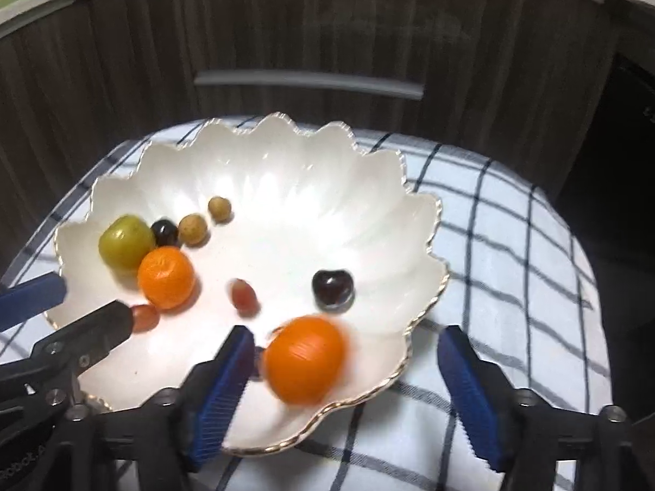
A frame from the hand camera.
Input: From the camera's view, does putting your hand on the left side of the mandarin at pixel <303, 361> and pushing move the mandarin at pixel <303, 361> toward the green fruit at pixel <128, 238>?
a) no
b) yes
Output: a
Input: Counting items across the picture from one side, which side, left or right, should you count from for the green fruit at pixel <128, 238> to be counted after the mandarin at pixel <303, 361>?
a) right
b) left
Output: a
Input: Reading the image line by line, starting at the top like a page of text, which of the mandarin at pixel <303, 361> or the green fruit at pixel <128, 238> comes later?
a) the mandarin
b) the green fruit
Output: a
